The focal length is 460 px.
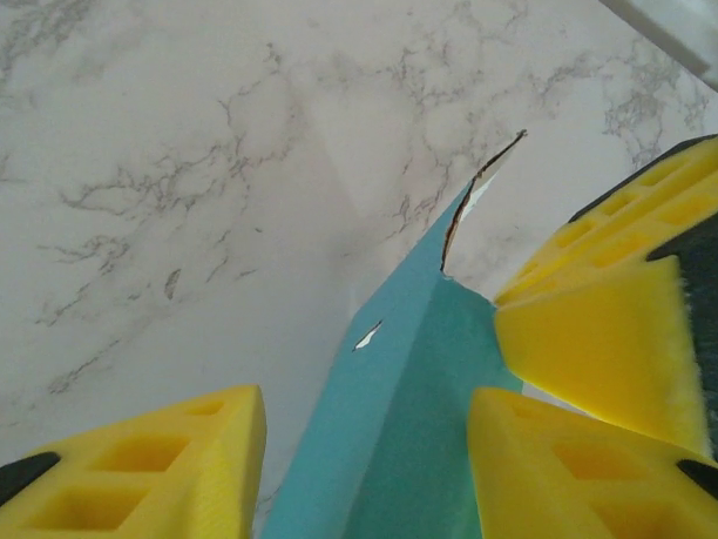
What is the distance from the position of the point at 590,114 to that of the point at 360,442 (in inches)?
13.44

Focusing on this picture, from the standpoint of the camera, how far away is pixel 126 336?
197 millimetres

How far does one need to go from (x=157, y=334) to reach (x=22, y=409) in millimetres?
55

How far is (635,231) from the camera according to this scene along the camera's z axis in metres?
0.085

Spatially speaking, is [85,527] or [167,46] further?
[167,46]

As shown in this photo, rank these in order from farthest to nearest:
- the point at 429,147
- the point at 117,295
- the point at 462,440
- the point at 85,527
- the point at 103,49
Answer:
the point at 429,147 → the point at 103,49 → the point at 117,295 → the point at 462,440 → the point at 85,527

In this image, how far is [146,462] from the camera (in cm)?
7.3

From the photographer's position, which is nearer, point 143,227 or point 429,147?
point 143,227

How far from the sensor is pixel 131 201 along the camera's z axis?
0.713 ft

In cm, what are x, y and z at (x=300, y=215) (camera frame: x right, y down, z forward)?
(-3.0, -2.8, 24.2)

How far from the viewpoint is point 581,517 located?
53 millimetres

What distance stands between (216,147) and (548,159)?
21.9 cm

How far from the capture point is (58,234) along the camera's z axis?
203 mm

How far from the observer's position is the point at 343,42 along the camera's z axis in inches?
11.52

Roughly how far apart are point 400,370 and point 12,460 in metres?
0.165

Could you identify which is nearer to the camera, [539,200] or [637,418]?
[637,418]

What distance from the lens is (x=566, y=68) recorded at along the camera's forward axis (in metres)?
0.356

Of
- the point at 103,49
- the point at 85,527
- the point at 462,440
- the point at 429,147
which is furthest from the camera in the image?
the point at 429,147

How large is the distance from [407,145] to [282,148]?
7.8 cm

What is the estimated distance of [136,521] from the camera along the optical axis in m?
0.052

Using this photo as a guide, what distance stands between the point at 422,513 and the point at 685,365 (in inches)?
2.04

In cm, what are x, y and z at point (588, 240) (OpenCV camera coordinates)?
(5.1, -0.6, 10.0)

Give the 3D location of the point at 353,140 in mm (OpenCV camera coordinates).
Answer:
(-3, -75, 269)
